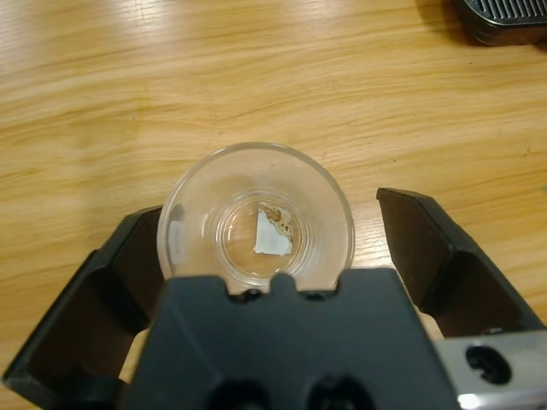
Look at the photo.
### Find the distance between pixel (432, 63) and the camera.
Approximately 0.190 meters

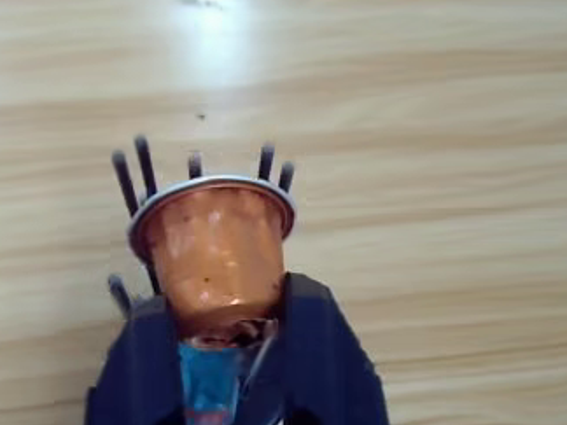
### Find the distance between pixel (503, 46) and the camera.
Approximately 0.459 meters

